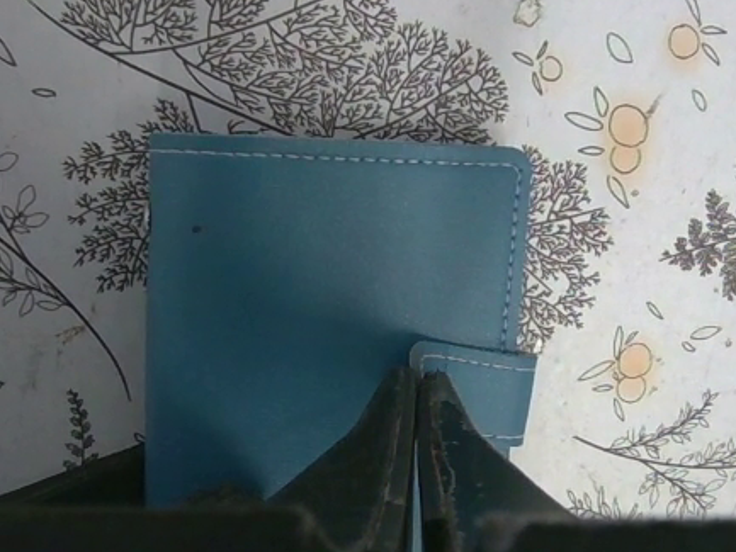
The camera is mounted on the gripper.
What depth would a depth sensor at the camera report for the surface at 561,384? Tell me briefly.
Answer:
Somewhere near 18.2 centimeters.
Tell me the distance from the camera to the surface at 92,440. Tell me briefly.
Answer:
The camera is 15.9 centimeters from the surface at 92,440.
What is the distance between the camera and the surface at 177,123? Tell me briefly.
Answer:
Close to 15.0 centimeters.
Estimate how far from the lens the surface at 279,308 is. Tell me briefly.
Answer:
14.6 centimeters, roughly.
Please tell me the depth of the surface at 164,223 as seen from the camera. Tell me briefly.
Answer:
Roughly 14.0 centimeters.
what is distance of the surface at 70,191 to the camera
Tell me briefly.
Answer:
Its depth is about 14.8 centimeters.
